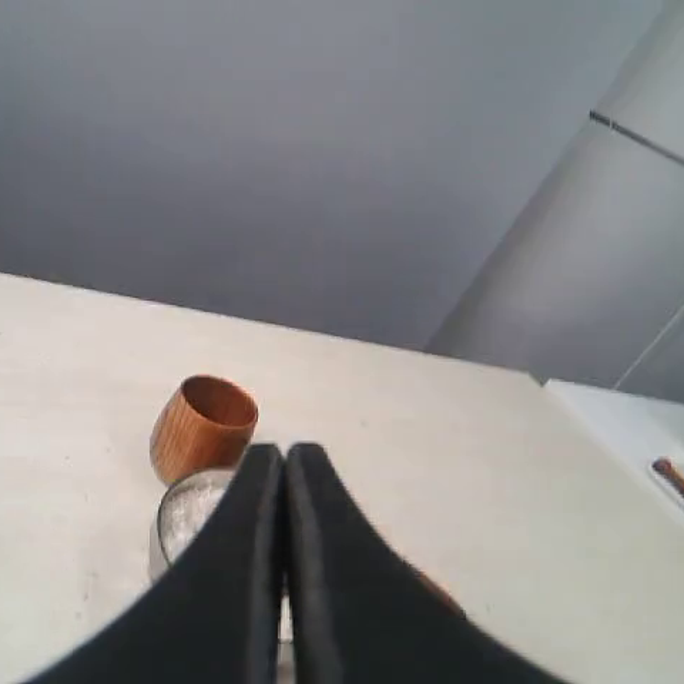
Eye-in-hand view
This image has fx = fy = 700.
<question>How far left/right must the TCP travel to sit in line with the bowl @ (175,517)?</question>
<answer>6.7 cm left</answer>
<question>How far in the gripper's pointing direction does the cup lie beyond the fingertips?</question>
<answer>36.0 cm</answer>
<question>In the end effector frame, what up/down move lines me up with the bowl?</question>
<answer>21.7 cm down</answer>
